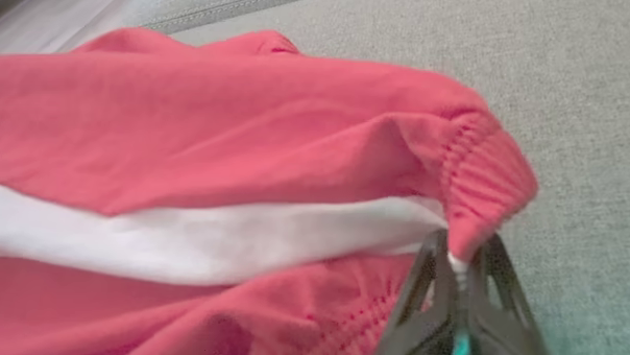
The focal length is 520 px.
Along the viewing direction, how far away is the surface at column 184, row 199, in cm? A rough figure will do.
14cm
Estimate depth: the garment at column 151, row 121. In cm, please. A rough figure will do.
16cm
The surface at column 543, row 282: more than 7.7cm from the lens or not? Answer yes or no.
yes
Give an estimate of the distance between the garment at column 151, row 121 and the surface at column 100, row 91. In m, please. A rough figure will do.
0.02m
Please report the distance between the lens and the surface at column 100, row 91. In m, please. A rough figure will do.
0.17m
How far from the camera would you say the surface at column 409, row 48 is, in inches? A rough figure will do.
9in
